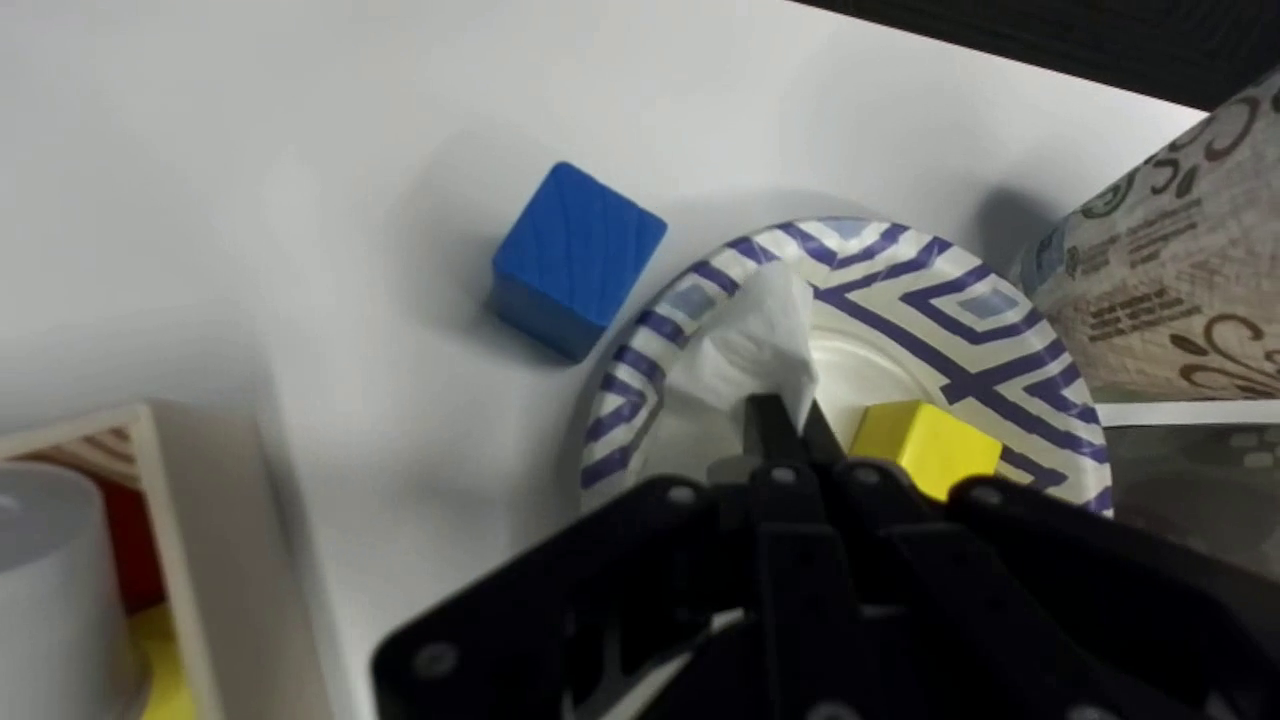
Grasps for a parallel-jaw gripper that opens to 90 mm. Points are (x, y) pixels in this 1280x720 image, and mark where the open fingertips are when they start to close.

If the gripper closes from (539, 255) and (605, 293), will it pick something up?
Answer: No

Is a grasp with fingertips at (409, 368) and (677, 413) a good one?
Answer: No

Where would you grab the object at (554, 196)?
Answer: [[484, 222], [659, 324]]

